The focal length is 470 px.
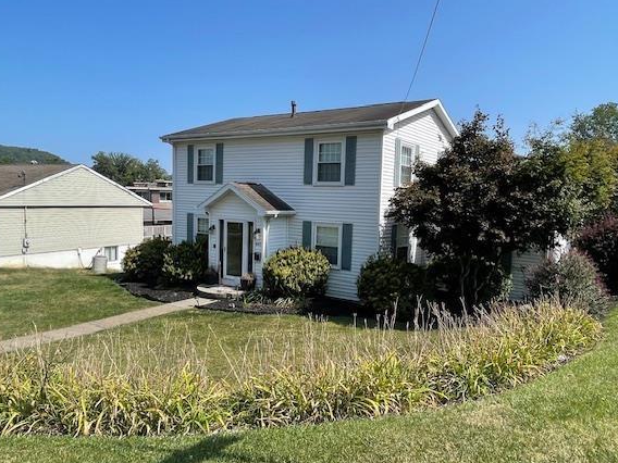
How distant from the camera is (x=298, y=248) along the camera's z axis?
1391cm

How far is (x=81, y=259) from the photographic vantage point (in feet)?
91.2

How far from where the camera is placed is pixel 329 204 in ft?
45.7

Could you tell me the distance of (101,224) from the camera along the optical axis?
94.9 feet

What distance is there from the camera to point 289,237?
14.7 m

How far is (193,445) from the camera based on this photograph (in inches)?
153

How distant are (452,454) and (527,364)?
8.95 ft

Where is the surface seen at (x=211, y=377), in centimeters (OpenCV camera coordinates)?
(-134, 201, 643)

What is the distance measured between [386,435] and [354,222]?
969 centimetres

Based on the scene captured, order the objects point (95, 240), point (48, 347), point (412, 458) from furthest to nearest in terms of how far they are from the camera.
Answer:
1. point (95, 240)
2. point (48, 347)
3. point (412, 458)

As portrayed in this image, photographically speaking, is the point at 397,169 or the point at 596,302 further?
the point at 397,169

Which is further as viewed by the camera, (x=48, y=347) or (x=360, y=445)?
(x=48, y=347)

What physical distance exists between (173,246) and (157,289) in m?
1.65

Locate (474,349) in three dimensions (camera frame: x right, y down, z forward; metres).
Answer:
(2.10, 1.49, 5.83)

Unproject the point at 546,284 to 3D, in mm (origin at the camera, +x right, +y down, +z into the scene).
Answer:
(5050, 1120, 9761)

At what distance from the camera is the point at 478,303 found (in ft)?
39.9

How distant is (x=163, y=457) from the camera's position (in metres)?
3.67

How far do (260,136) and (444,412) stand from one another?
12.0 meters

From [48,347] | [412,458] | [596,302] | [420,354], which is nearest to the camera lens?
[412,458]

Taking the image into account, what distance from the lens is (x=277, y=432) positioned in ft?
13.6

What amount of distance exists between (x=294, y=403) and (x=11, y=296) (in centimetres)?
1256

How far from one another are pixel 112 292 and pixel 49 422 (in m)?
10.5

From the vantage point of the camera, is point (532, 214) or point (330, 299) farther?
point (330, 299)
